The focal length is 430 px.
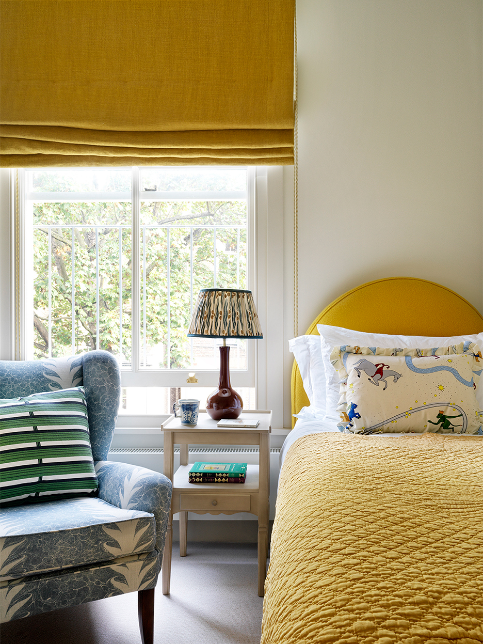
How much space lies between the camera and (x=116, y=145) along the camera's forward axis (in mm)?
2145

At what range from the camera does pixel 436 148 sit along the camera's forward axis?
7.00 ft

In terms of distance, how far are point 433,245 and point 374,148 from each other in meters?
0.56

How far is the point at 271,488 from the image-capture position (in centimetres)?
212

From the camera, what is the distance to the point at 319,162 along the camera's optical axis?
2160 mm

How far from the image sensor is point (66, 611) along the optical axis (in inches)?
62.7

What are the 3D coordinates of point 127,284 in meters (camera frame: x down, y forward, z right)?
(-0.20, 2.32, -0.61)

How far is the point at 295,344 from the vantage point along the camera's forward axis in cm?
203

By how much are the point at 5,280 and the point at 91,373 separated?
2.75 feet

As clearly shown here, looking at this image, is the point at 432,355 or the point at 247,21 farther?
the point at 247,21

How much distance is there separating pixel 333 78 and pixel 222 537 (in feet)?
7.68

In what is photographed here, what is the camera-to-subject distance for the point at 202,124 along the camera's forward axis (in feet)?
6.82

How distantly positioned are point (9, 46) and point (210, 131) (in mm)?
1076

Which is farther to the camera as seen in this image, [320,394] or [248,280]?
[248,280]

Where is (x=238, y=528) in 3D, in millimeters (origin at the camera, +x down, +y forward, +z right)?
(1016, 2123, -17)

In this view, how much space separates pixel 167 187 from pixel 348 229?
976 mm

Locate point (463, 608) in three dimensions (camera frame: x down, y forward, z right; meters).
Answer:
(0.38, 0.58, 0.30)

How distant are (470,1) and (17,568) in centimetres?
298

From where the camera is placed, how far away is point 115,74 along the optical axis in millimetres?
2102

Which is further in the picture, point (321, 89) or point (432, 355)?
point (321, 89)

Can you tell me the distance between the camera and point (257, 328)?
5.95ft
